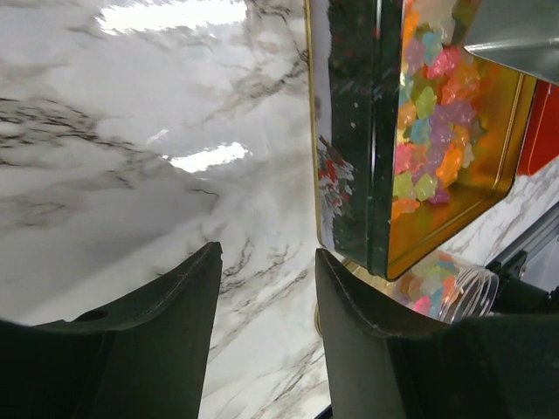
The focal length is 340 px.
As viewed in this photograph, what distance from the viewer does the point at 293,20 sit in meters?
0.165

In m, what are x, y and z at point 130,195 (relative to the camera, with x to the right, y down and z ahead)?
(-0.064, -0.008, 0.145)

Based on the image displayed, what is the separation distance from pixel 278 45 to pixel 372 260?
0.123 metres

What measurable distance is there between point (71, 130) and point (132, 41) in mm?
40

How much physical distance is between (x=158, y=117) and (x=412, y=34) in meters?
0.160

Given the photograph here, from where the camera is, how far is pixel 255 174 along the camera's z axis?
18.2 centimetres

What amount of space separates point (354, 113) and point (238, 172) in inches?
2.53

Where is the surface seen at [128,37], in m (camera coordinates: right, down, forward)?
(-0.057, -0.065, 0.125)

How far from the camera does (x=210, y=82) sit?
0.150m

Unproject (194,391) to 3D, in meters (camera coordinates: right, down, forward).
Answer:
(-0.027, 0.056, 0.106)

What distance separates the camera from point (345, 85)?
0.164 meters

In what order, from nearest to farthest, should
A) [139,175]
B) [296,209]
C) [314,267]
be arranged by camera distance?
[139,175], [296,209], [314,267]

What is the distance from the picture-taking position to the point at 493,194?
0.279 meters

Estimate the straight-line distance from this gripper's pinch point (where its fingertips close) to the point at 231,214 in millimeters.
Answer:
41

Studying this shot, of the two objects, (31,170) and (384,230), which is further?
(384,230)

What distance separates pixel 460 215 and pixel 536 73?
105 mm

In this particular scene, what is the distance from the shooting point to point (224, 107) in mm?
158

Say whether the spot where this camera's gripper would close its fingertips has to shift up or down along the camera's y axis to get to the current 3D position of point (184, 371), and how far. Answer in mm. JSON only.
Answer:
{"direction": "down", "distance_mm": 25}

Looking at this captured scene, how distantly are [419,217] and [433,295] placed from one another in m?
0.087

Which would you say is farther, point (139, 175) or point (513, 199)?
point (513, 199)

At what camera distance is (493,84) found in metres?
0.264

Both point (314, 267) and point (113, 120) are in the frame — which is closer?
point (113, 120)

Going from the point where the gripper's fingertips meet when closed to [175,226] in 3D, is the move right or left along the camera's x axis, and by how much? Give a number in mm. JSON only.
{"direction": "left", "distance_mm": 44}

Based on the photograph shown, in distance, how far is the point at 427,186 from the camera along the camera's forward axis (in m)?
0.267

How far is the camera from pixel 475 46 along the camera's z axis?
8.69 inches

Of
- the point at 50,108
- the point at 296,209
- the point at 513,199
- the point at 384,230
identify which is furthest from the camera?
the point at 513,199

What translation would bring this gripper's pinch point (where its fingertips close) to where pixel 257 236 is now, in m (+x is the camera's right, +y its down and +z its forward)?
(-0.008, -0.006, 0.047)
